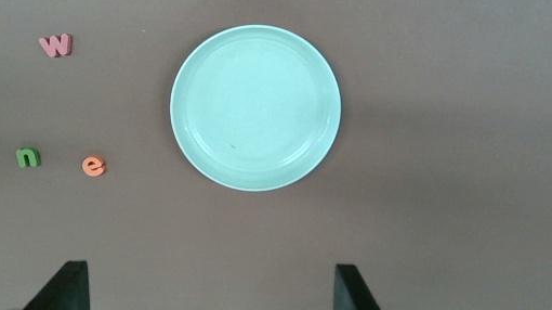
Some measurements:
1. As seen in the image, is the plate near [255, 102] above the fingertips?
Yes
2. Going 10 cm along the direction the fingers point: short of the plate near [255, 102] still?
Yes
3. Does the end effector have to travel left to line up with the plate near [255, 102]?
No
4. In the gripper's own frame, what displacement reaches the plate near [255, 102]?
Right by 3.0 cm, then up by 4.2 cm, then forward by 34.8 cm
